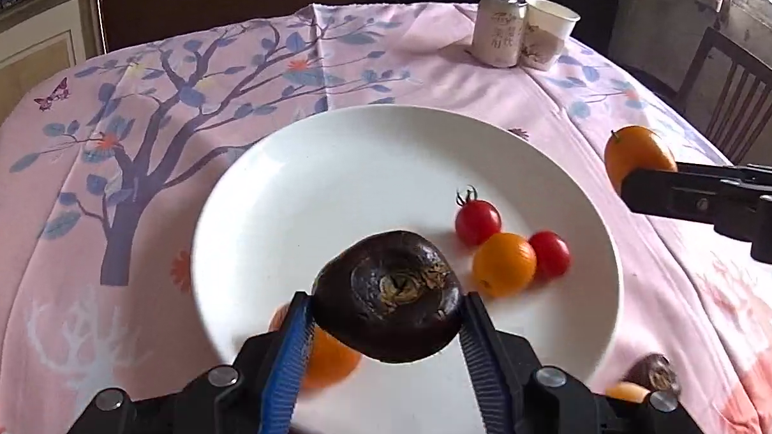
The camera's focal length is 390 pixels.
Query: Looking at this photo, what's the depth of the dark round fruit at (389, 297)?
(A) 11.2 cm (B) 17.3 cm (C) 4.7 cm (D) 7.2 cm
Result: (A) 11.2 cm
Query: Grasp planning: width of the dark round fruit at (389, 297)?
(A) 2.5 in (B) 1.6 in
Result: (B) 1.6 in
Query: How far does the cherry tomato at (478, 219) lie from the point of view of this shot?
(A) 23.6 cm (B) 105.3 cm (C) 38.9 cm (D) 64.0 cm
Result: (A) 23.6 cm
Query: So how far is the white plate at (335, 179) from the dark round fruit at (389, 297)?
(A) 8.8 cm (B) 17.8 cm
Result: (B) 17.8 cm
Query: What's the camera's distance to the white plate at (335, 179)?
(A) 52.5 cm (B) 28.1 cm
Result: (B) 28.1 cm
